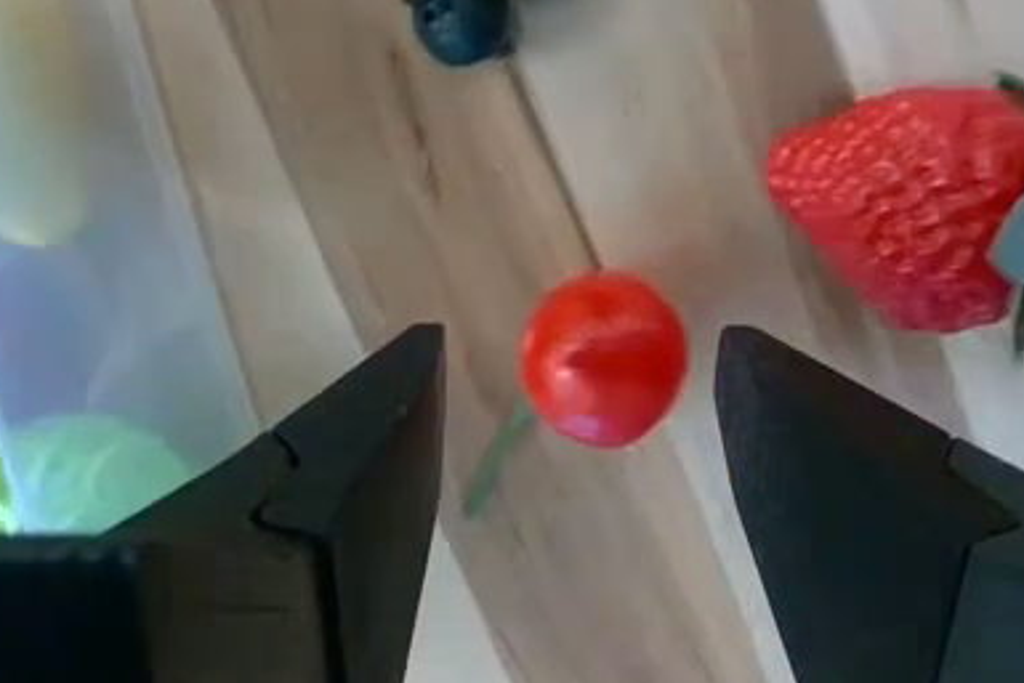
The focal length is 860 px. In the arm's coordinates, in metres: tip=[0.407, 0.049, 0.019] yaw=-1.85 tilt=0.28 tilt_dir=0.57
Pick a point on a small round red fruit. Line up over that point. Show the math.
Small round red fruit: pixel (605, 336)
Where the gripper would land: (605, 357)
Offset right in the image ≈ -0.001 m
Offset up in the image ≈ 0.003 m
Image right, in the arm's axes = (cos(yaw), sin(yaw)) = (cos(-1.85), sin(-1.85)) = (-0.276, -0.961)
Image up, in the arm's axes = (-sin(yaw), cos(yaw)) = (0.961, -0.276)
Move = offset right * image right + offset up * image up = -0.001 * (-0.276, -0.961) + 0.003 * (0.961, -0.276) = (0.003, 0.000) m
Target = tip + move = (0.407, 0.049) + (0.003, 0.000) = (0.410, 0.049) m
Distance to move = sqrt(0.003^2 + 0.000^2) = 0.003 m
Already lined up (within 0.02 m)? 0.003 < 0.02, so yes
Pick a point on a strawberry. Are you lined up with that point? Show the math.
Strawberry: pixel (929, 184)
Where the gripper would land: (605, 357)
Offset right in the image ≈ 0.037 m
Offset up in the image ≈ 0.025 m
Image right, in the arm's axes = (cos(yaw), sin(yaw)) = (cos(-1.85), sin(-1.85)) = (-0.276, -0.961)
Image up, in the arm's axes = (-sin(yaw), cos(yaw)) = (0.961, -0.276)
Move = offset right * image right + offset up * image up = 0.037 * (-0.276, -0.961) + 0.025 * (0.961, -0.276) = (0.014, -0.042) m
Target = tip + move = (0.407, 0.049) + (0.014, -0.042) = (0.421, 0.007) m
Distance to move = sqrt(0.014^2 + (-0.042)^2) = 0.044 m
Lined up (within 0.02 m)? 0.044 >= 0.02, so no
